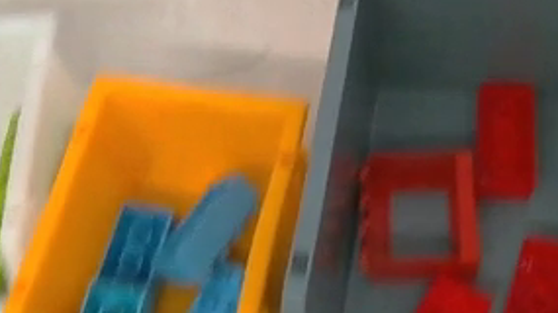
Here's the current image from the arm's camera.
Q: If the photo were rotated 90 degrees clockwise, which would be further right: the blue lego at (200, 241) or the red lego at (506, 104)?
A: the red lego
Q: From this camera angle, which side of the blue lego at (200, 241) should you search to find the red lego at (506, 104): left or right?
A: right
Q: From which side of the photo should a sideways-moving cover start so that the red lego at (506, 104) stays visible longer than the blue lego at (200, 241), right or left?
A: left
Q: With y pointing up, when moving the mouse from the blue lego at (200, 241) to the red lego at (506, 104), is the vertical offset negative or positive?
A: positive
